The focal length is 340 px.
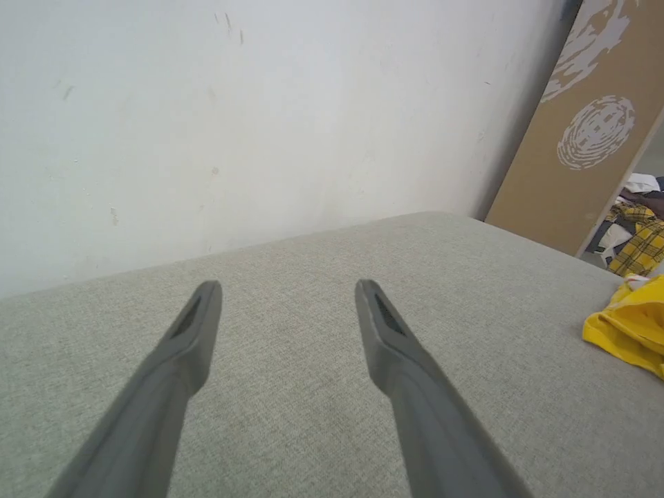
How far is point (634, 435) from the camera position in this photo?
0.20 metres

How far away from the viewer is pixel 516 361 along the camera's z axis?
0.758 feet

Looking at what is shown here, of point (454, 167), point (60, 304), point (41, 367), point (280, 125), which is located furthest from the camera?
point (454, 167)

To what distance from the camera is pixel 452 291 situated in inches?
11.75

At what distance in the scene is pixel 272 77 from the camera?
416 mm

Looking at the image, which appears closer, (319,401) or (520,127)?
(319,401)

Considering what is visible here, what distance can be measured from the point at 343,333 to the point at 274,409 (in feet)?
0.24

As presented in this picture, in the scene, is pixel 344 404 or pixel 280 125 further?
pixel 280 125

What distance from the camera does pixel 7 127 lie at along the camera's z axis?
262 millimetres

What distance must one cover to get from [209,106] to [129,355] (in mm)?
302

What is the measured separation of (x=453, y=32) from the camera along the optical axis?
60.4 centimetres

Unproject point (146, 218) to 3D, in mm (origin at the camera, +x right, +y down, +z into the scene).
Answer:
(-225, -36, 392)

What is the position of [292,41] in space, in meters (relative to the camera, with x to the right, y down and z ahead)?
(-0.049, -0.259, 0.412)

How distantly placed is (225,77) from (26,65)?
187 millimetres

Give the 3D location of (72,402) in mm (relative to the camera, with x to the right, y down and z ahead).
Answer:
(-126, 75, 153)

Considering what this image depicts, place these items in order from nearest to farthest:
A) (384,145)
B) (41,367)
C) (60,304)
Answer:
1. (41,367)
2. (60,304)
3. (384,145)

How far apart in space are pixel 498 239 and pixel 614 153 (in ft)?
1.82

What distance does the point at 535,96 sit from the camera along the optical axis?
3.051 feet

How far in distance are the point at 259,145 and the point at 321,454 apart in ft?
1.29

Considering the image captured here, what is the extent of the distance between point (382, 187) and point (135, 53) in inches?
19.19

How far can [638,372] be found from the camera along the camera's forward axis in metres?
0.25

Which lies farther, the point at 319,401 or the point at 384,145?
the point at 384,145

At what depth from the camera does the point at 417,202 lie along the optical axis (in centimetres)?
80.5
